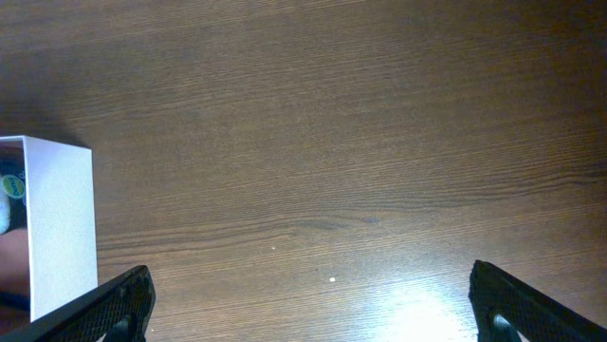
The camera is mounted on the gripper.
lateral correction for the box at pixel (58, 161): Left 25.0 cm
the box at pixel (58, 161) forward offset from fingertips along the approach axis: 21.4 cm
